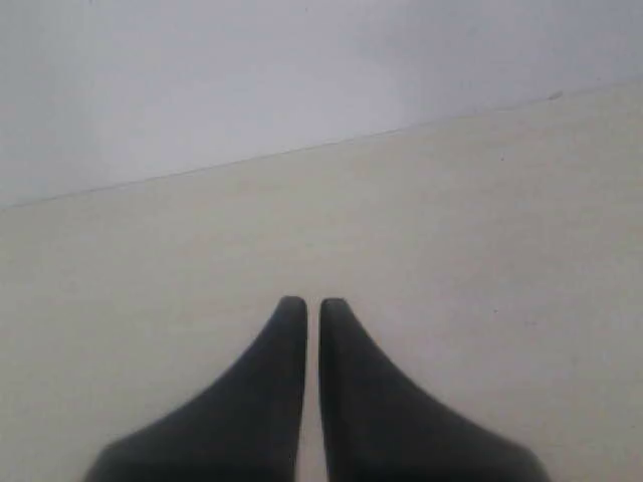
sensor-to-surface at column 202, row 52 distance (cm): 56.4
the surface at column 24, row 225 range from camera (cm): 62.3
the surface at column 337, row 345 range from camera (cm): 9.1
